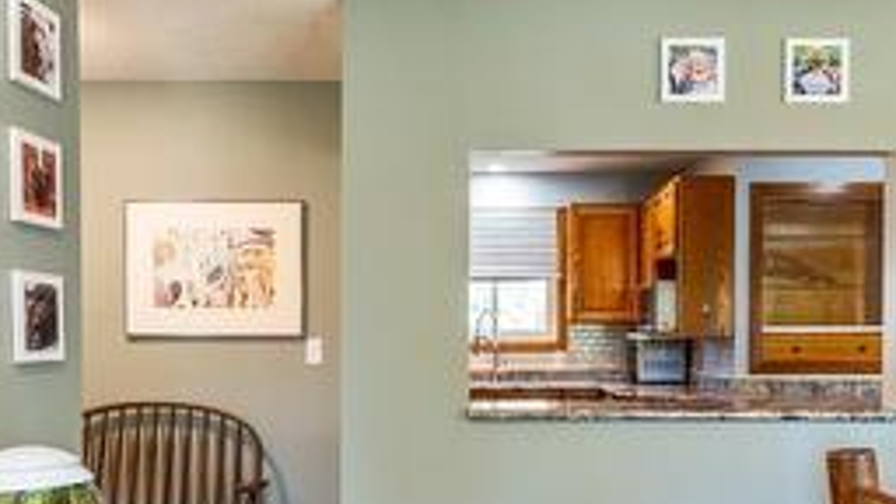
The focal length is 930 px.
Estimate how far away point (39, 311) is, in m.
2.117
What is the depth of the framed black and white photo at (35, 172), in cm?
209.8
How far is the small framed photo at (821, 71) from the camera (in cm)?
292.2
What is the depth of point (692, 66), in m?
2.922
